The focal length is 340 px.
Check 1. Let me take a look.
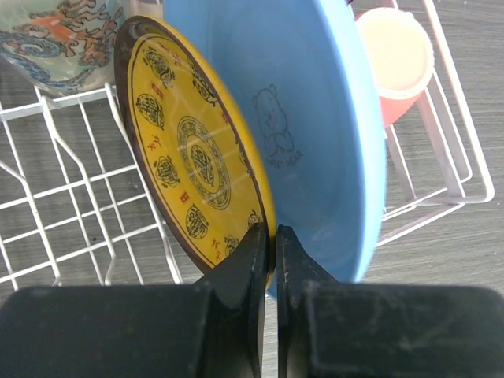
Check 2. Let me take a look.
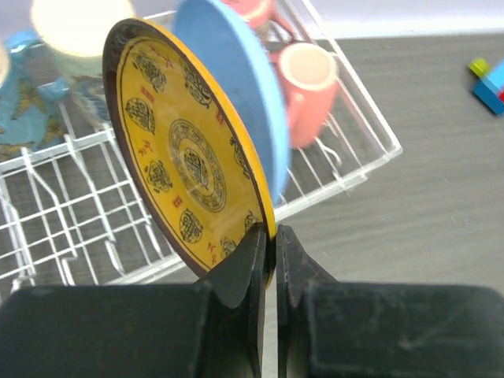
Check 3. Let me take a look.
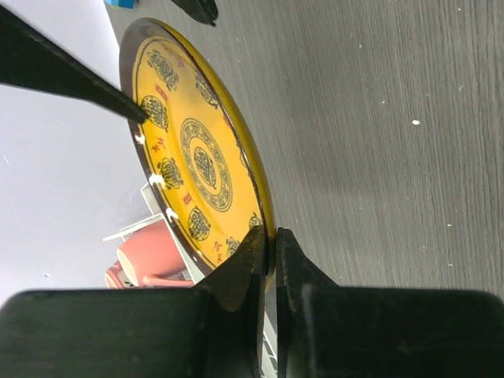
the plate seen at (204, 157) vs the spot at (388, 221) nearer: the plate seen at (204, 157)
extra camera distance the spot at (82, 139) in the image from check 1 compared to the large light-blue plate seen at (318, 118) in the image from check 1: 0.138 m
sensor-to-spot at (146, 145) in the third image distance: 0.235 m
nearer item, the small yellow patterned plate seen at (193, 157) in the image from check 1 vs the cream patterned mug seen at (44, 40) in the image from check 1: the cream patterned mug
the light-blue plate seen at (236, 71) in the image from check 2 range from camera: 0.234 m
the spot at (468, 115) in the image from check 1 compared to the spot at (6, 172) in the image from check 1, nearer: the spot at (468, 115) in the image from check 1
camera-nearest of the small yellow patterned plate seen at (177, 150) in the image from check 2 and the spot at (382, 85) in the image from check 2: the small yellow patterned plate seen at (177, 150) in the image from check 2
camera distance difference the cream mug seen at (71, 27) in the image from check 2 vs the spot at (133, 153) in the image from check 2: 0.043 m
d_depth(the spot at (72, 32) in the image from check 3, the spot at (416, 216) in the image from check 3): 0.312 m
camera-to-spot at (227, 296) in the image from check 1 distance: 0.071 m
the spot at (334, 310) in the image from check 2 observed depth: 0.034 m
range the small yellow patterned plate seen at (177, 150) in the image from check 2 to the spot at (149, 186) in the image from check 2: 0.042 m
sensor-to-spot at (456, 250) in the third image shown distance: 0.246 m
